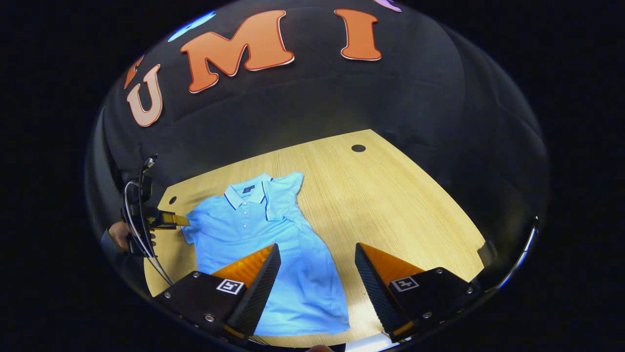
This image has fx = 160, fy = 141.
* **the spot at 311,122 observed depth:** 56.1 cm
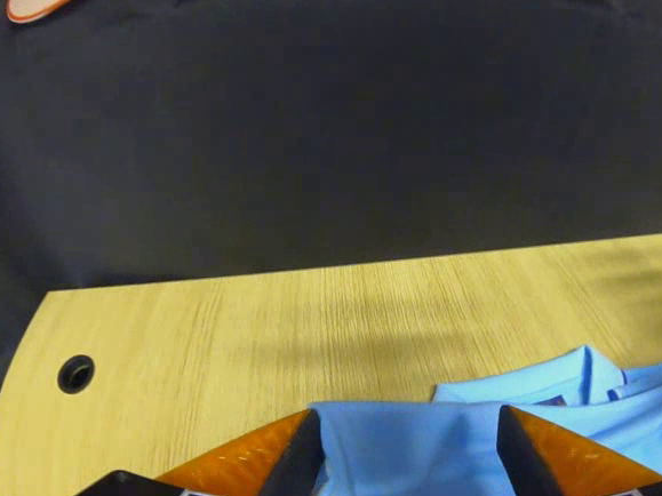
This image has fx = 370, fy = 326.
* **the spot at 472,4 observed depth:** 18.1 cm
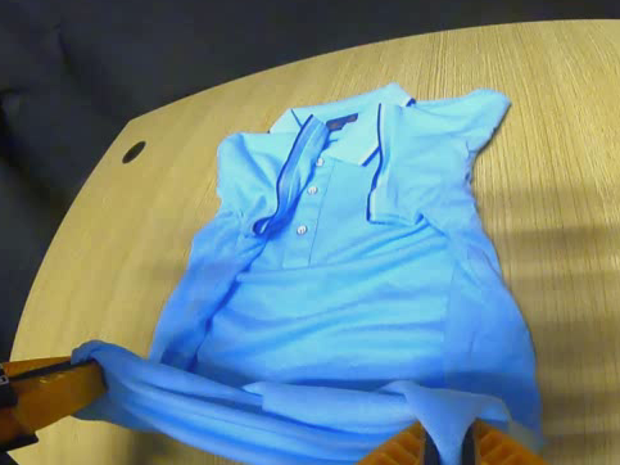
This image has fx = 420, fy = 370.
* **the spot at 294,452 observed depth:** 16.7 cm
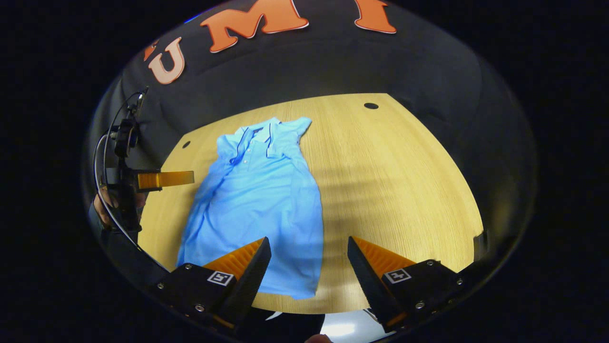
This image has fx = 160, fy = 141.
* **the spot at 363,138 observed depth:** 35.6 cm
